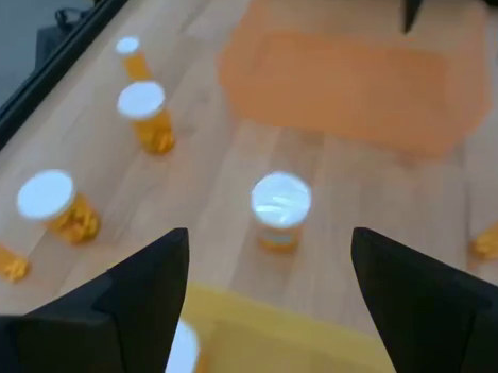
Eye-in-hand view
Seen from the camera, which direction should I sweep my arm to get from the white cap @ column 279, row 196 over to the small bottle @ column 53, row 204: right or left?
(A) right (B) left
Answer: B
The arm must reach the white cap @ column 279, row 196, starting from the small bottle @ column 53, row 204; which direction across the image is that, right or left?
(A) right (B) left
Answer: A
